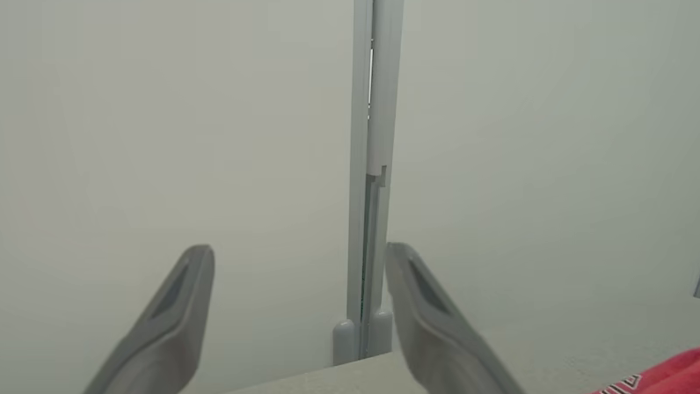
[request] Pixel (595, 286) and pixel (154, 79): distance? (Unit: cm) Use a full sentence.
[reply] In the real scene, pixel (595, 286) and pixel (154, 79) are separated by 96.9 centimeters, point to point.
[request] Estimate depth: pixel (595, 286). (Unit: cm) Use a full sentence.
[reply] The depth of pixel (595, 286) is 98.1 centimeters.
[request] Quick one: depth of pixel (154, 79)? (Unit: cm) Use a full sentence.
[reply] The distance from the camera to pixel (154, 79) is 50.7 centimeters.
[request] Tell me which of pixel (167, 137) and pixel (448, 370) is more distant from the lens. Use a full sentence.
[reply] Comparing pixel (448, 370) and pixel (167, 137), the more distant object is pixel (167, 137).
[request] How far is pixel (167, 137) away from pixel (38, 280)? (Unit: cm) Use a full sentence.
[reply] In the real scene, pixel (167, 137) and pixel (38, 280) are separated by 24.2 centimeters, point to point.
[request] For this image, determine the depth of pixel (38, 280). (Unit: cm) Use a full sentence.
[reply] Pixel (38, 280) sits 49.5 centimeters from the camera.
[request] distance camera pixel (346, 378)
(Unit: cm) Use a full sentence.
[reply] Pixel (346, 378) appears at a camera distance of 40.7 centimeters.
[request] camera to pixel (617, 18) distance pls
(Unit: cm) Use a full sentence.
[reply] The z-distance from the camera to pixel (617, 18) is 79.2 centimeters.
